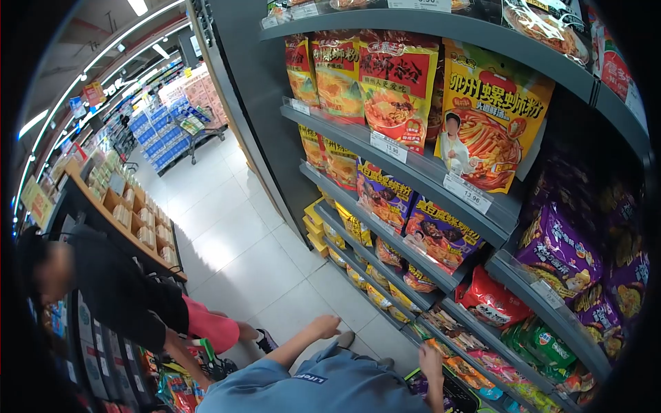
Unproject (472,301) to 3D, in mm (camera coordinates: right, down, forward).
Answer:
(424, 306, 500)

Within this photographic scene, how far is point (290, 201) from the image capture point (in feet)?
4.173

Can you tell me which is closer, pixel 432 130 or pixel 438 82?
pixel 438 82

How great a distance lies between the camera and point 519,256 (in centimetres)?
27.6

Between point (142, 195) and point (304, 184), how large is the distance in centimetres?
221.0

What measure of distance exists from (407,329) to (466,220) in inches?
47.35

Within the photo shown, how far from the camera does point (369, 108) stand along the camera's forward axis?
0.437 metres

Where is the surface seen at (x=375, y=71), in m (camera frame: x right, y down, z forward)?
(0.078, -0.261, 0.356)

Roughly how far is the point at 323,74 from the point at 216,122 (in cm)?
415.1

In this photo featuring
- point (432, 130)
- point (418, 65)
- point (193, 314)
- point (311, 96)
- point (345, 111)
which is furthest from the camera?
point (193, 314)

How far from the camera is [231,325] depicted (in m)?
0.873

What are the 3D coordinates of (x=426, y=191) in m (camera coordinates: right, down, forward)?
(0.186, -0.024, 0.403)

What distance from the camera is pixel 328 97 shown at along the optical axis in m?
0.519

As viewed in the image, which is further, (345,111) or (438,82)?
(345,111)

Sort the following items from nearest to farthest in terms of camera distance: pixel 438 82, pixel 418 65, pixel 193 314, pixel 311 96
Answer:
pixel 418 65 → pixel 438 82 → pixel 311 96 → pixel 193 314

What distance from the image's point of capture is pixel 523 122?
0.714 feet

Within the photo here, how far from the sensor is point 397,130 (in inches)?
16.13

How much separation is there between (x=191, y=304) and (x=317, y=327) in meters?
0.623

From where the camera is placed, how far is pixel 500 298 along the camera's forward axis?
17.20 inches

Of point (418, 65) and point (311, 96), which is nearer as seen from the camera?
point (418, 65)

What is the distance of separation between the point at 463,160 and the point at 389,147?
160 millimetres

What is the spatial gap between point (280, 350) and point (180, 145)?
440.8 centimetres

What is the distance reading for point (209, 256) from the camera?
192.7 cm
